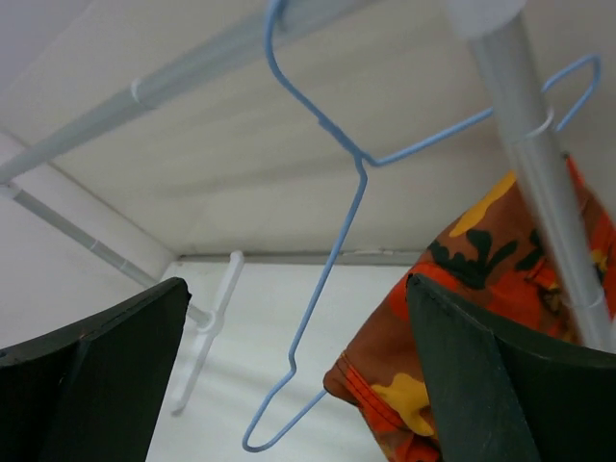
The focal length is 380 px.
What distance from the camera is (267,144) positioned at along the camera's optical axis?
0.600 m

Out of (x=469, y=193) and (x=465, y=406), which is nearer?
(x=465, y=406)

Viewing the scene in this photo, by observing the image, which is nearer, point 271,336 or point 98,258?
point 271,336

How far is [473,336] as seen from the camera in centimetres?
8.9

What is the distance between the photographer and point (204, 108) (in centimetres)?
57.9

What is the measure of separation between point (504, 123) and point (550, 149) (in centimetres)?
2.4

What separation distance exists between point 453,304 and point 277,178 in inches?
22.64

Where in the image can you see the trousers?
(512, 279)

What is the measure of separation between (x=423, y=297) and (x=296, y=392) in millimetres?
553

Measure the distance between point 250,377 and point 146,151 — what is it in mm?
478

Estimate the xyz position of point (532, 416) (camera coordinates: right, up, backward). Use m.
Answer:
(0.039, -0.032, -0.065)

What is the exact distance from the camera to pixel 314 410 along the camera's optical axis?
58.8 centimetres

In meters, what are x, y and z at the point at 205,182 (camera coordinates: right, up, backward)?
(-0.209, 0.103, -0.761)

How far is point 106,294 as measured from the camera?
3.305ft

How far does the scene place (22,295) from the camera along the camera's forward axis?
0.868m

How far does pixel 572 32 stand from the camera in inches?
12.72

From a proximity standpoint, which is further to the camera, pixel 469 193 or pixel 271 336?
pixel 271 336

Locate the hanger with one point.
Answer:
[332,260]

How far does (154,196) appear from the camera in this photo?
35.25 inches
